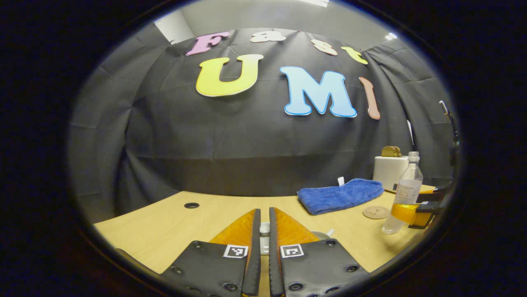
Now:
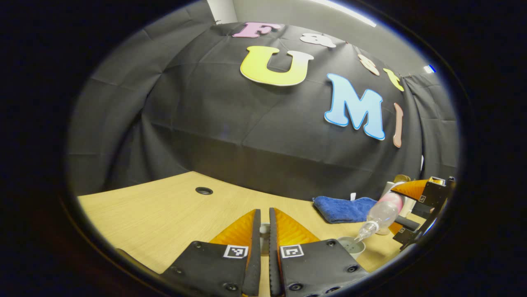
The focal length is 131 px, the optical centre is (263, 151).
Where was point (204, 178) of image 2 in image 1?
[192, 195]
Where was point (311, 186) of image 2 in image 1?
[293, 180]
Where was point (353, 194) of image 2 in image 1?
[340, 178]
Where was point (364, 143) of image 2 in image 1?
[336, 125]
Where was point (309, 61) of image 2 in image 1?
[259, 61]
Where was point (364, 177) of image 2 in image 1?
[348, 158]
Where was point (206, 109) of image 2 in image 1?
[177, 133]
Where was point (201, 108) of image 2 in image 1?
[172, 133]
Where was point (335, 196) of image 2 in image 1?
[320, 186]
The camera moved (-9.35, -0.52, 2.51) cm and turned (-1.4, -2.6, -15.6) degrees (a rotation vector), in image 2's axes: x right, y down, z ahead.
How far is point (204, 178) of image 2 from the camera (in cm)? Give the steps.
Match in image 1: (192, 195)
Lens distortion: too large to triangulate
Depth by eye ≈ 48.9 cm
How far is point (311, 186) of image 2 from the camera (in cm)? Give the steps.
Match in image 1: (293, 180)
Lens distortion: too large to triangulate
Depth by eye ≈ 50.6 cm
